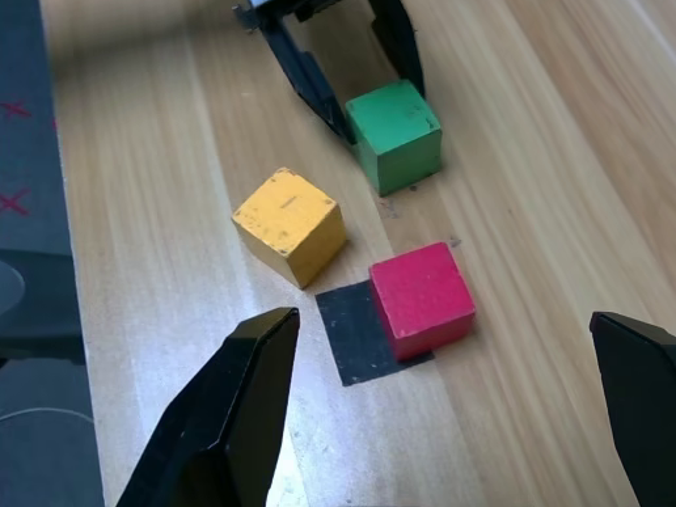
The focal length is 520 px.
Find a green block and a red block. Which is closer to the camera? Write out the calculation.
Green block: pixel (396, 126), depth ≈ 27.6 cm
Red block: pixel (425, 303), depth ≈ 23.7 cm
Comparison: 23.7 < 27.6
Closer: red block
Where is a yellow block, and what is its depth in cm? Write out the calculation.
Location: (291, 224)
Endpoints: (257, 190), (328, 260)
Apparent size = √((328 - 257)² + (260 - 190)²) = 100 px
Real size ≈ 5.1 cm
Distance from the camera = focal length × real size / apparent size = 520 × 5.1 / 100 = 26.5 cm
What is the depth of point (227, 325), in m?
0.269
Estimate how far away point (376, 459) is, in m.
0.247
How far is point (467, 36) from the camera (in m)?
0.364
